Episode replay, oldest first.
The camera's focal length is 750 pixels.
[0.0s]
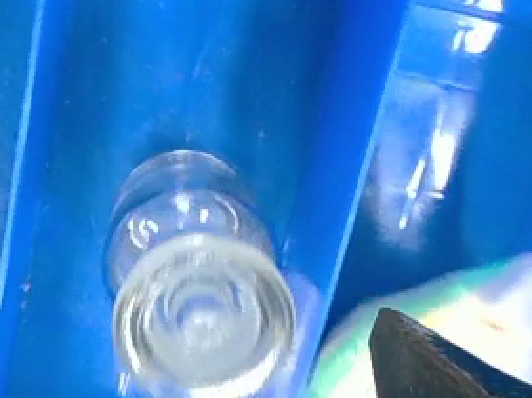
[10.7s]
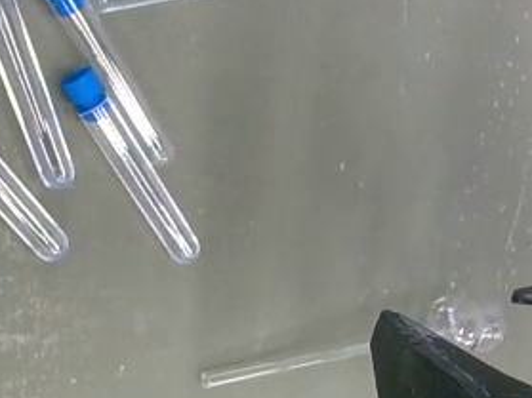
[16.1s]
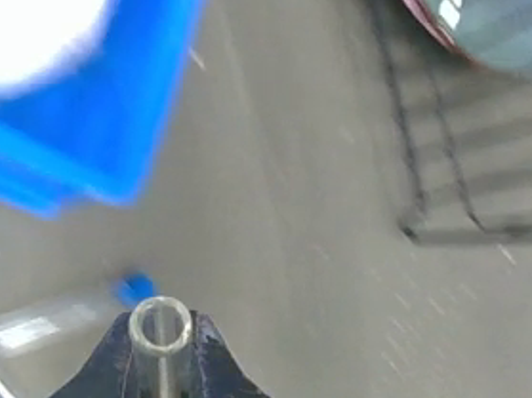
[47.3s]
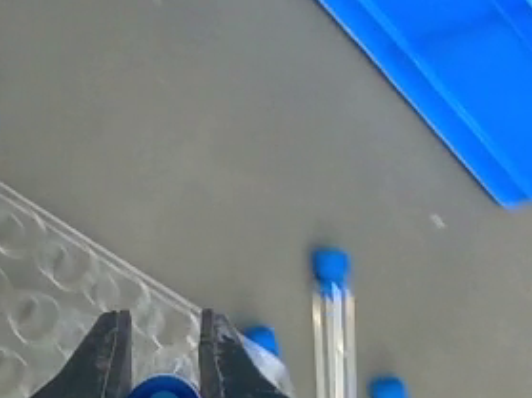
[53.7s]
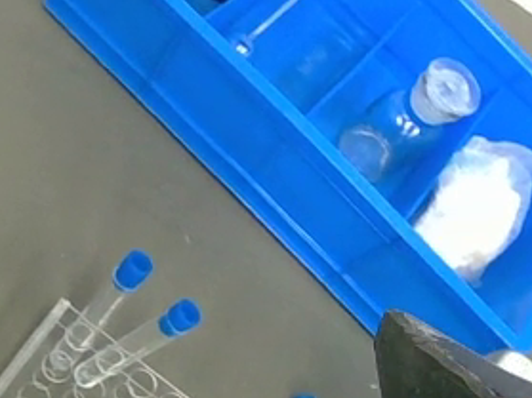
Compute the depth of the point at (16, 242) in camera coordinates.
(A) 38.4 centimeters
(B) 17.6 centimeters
(A)
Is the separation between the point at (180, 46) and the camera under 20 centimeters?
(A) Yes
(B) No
(B)
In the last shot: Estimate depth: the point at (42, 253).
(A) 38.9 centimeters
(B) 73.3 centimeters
(A)
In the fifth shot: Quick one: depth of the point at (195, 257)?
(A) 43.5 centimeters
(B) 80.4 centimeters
(A)
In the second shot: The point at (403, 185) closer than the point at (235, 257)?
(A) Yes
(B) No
(B)
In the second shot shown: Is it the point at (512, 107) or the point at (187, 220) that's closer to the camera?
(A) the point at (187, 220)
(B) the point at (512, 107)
(A)
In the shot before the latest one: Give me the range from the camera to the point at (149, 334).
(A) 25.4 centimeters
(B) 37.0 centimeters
(A)
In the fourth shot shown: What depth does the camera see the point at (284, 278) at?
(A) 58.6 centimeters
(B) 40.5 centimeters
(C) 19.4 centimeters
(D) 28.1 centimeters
(D)
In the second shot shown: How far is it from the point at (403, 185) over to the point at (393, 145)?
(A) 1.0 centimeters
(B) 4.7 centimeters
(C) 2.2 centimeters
(C)
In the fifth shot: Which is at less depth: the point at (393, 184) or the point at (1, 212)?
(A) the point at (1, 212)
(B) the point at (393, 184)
(A)
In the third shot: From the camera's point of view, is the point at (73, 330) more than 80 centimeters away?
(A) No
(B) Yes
(A)
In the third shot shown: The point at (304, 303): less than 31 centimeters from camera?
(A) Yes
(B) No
(B)
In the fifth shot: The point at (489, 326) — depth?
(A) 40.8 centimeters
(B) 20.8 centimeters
(A)
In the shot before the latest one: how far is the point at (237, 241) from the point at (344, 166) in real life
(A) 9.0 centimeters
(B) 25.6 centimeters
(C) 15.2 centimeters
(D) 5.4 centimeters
(D)
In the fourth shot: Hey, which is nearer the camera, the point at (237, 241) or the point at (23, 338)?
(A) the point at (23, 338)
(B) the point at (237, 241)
(A)
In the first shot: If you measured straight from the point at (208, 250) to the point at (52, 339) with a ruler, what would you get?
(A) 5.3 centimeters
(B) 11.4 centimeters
(B)
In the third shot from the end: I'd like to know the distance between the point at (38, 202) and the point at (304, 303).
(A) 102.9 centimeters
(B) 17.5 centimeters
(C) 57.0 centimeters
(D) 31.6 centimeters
(B)
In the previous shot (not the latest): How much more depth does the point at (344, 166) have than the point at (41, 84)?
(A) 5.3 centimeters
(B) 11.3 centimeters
(A)
